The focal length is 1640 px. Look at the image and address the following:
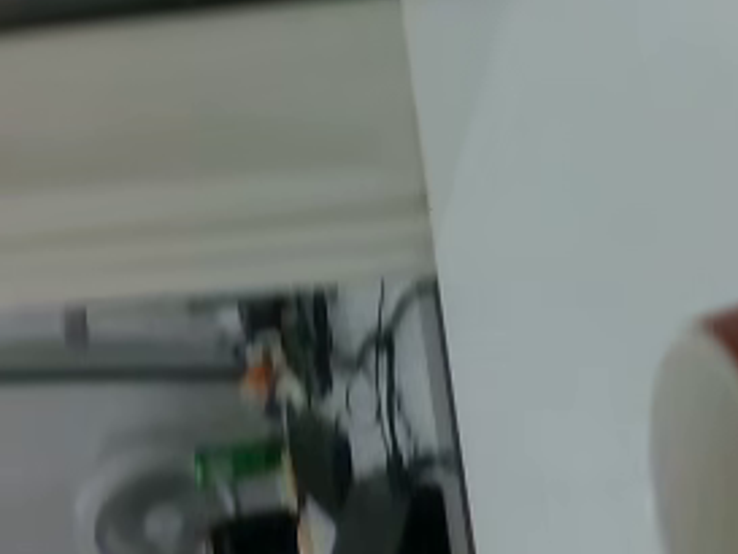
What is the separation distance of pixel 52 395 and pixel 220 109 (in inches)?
81.24

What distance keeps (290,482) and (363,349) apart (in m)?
0.794

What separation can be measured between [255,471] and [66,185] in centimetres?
164.8

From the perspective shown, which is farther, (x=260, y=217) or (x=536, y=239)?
(x=260, y=217)

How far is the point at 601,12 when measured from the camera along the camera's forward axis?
614mm

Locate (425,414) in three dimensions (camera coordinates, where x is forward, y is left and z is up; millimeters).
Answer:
(1400, -48, -118)

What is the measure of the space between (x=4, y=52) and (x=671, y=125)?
1.493ft

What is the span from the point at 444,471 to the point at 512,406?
1.853 ft

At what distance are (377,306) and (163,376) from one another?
0.336m

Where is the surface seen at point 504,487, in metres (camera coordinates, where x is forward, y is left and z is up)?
(0.862, -0.071, -0.111)

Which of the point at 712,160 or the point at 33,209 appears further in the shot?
the point at 33,209

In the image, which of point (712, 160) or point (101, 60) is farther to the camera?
point (101, 60)

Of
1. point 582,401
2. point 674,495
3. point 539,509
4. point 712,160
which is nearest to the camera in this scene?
point 674,495

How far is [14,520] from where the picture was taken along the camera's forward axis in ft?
9.645

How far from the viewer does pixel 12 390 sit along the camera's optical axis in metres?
2.905

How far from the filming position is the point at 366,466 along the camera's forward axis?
171.9 centimetres

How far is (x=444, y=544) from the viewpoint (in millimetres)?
1376

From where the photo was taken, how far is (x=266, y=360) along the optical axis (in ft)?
7.552

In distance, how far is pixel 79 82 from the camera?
90.4 centimetres

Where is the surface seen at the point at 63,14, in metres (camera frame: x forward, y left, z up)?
(0.955, 0.172, 0.149)

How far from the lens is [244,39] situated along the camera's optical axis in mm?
929

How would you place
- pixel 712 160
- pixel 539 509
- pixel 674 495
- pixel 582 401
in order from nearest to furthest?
pixel 674 495 → pixel 712 160 → pixel 582 401 → pixel 539 509

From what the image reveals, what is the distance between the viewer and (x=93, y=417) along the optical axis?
292.5 cm
